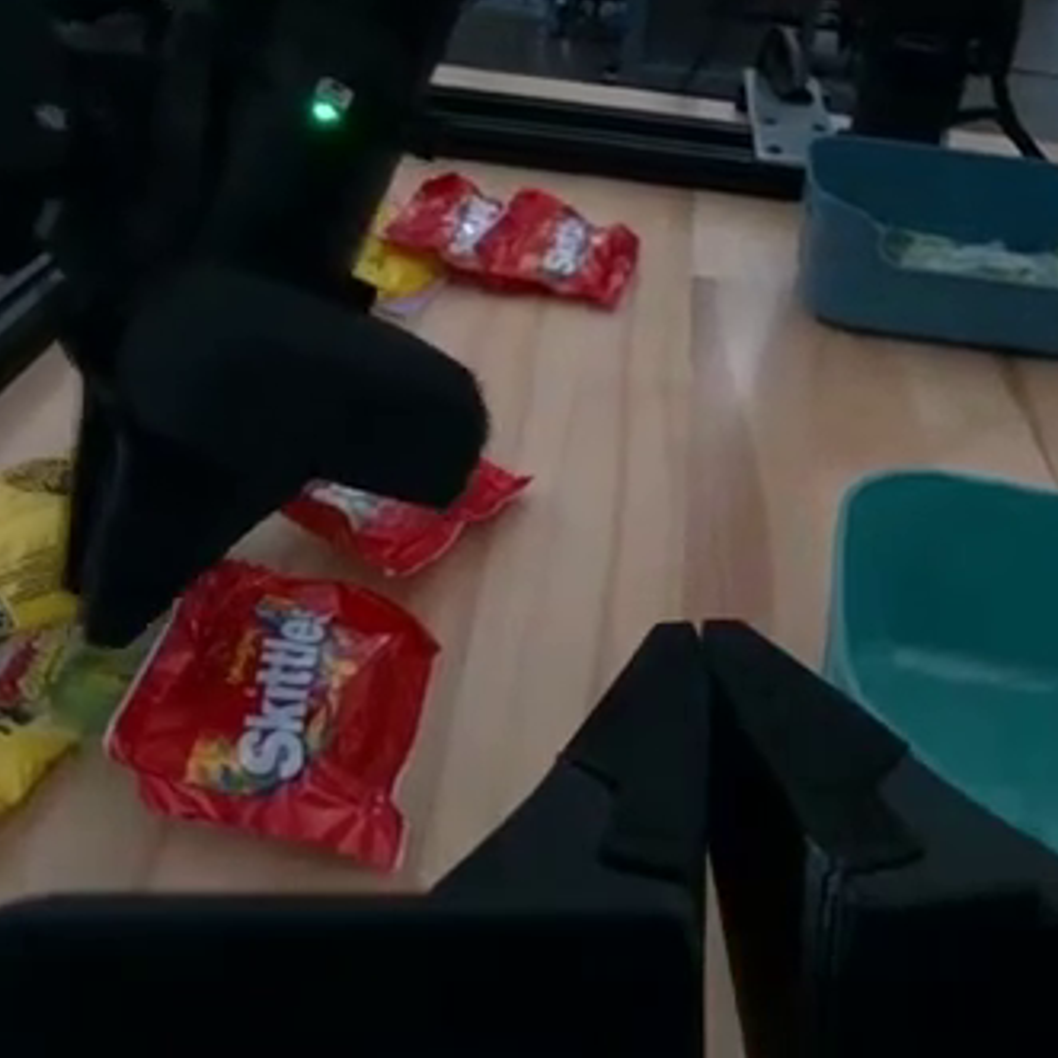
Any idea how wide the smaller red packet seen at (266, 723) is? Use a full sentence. To grasp the smaller red packet seen at (266, 723), the gripper must open about 7 centimetres.
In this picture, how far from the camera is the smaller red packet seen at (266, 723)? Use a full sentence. Along the camera's viewing axis, the smaller red packet seen at (266, 723) is 24 centimetres out.
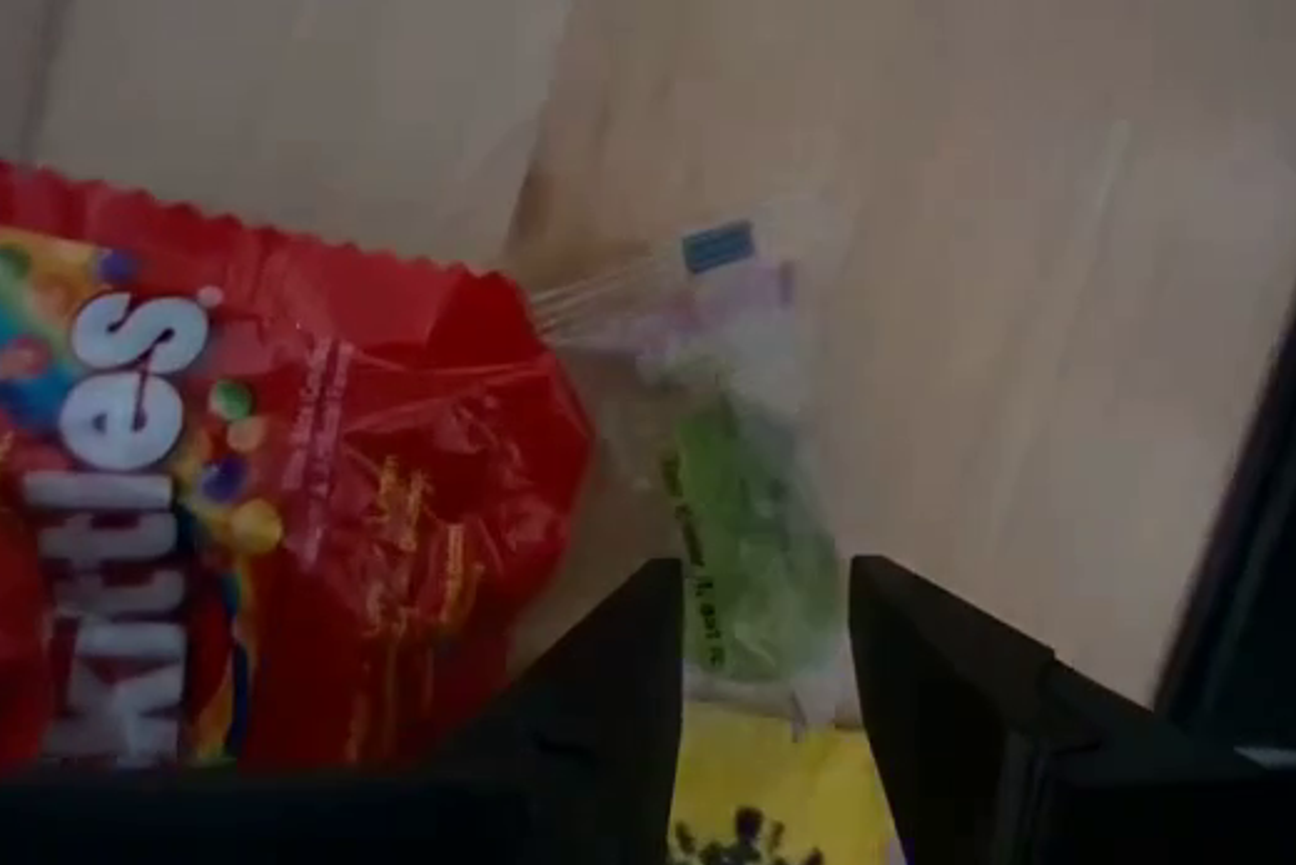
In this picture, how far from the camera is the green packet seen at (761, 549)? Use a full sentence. Along the camera's viewing axis, the green packet seen at (761, 549) is 12 centimetres out.
